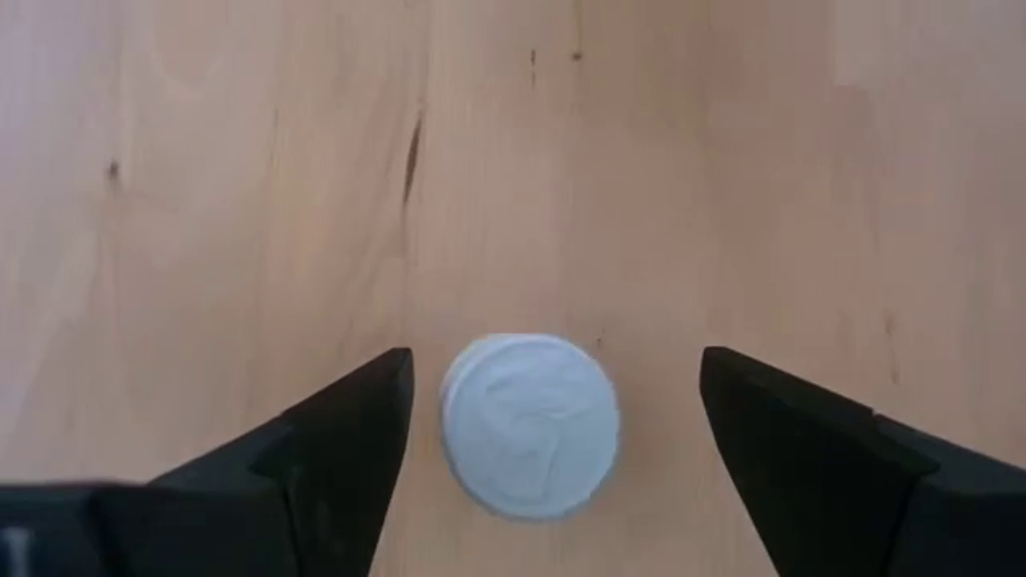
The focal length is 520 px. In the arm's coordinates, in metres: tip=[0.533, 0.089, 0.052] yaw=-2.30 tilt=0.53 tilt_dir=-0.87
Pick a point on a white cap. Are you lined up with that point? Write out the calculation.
White cap: at (529, 398)
Spot straight below the gripper: (561, 378)
Offset right in the image ~ -0.009 m
Offset up in the image ~ -0.004 m
Image right, in the arm's axes = (cos(yaw), sin(yaw)) = (cos(-2.30), sin(-2.30)) = (-0.666, -0.746)
Image up, in the arm's axes = (-sin(yaw), cos(yaw)) = (0.746, -0.666)
Move = offset right * image right + offset up * image up = -0.009 * (-0.666, -0.746) + (-0.004) * (0.746, -0.666) = (0.003, 0.009) m
New position = tip + move = (0.533, 0.089) + (0.003, 0.009) = (0.536, 0.098) m
Length of the move = sqrt(0.003**2 + 0.009**2) = 0.009 m
Lined up (within 0.02 m)? 0.009 < 0.02, so yes
